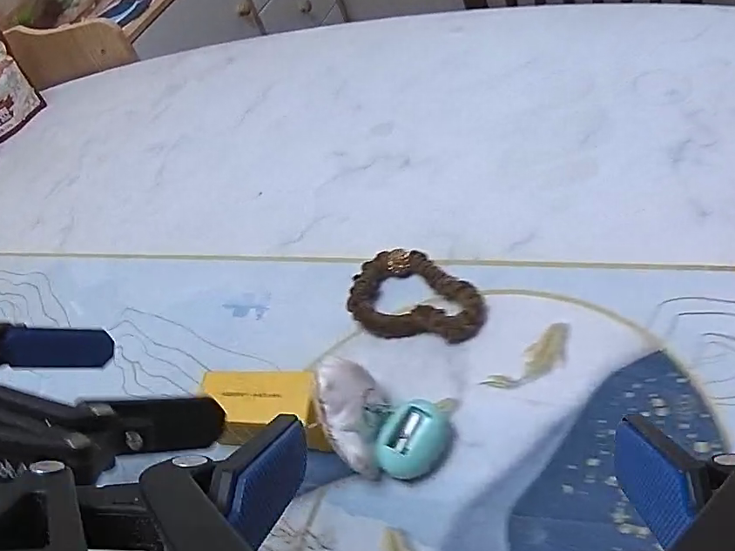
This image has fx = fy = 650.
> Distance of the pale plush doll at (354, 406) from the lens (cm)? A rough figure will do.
29cm, roughly.
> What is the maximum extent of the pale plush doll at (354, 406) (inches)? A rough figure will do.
Around 2in, longest side.
